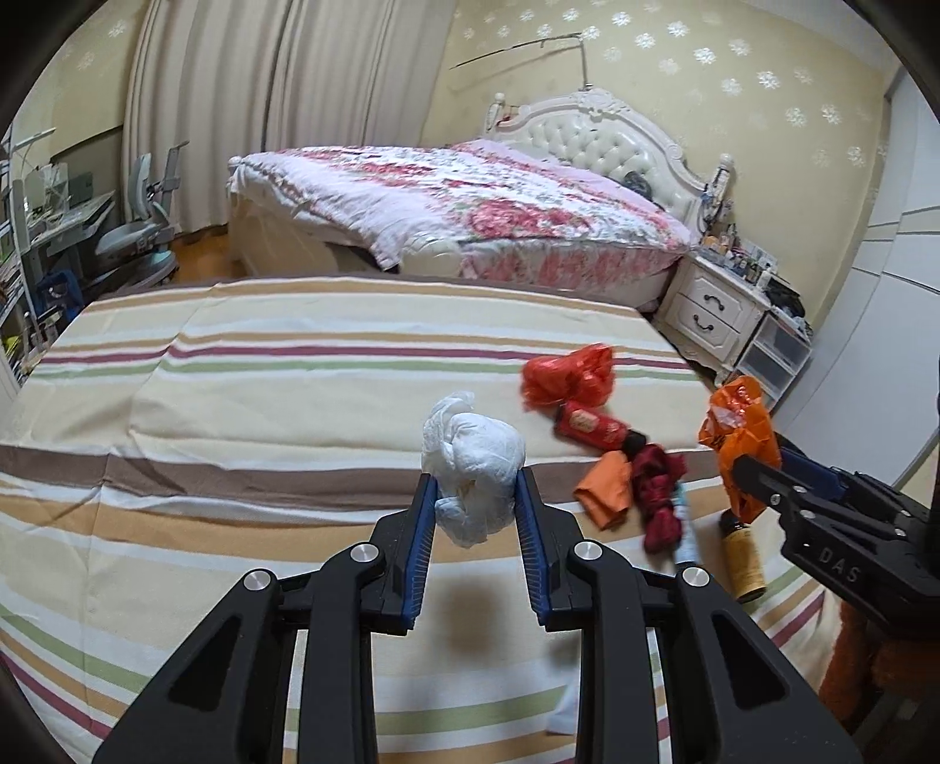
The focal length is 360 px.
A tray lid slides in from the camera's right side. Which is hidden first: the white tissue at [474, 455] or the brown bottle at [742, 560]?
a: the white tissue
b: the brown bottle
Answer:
b
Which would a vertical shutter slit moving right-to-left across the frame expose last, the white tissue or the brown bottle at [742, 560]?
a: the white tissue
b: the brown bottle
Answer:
a
